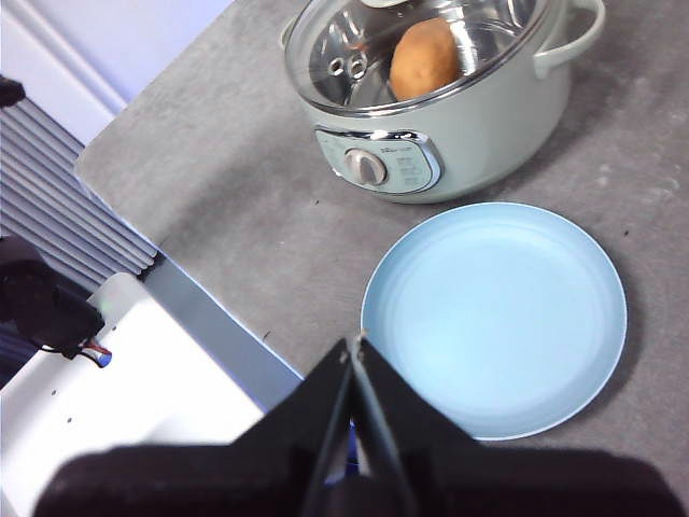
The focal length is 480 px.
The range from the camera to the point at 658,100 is 440 mm.
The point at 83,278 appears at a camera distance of 1574 mm.
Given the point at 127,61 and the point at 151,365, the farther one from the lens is the point at 127,61.
